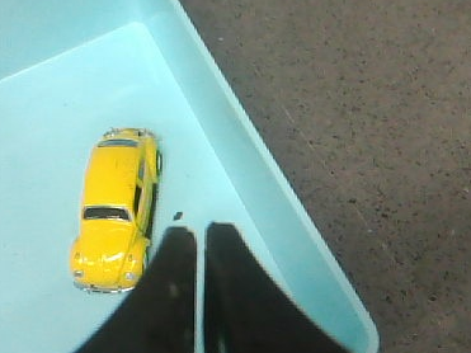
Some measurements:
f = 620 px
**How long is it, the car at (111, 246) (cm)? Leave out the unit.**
10.4

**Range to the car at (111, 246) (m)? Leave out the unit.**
0.370

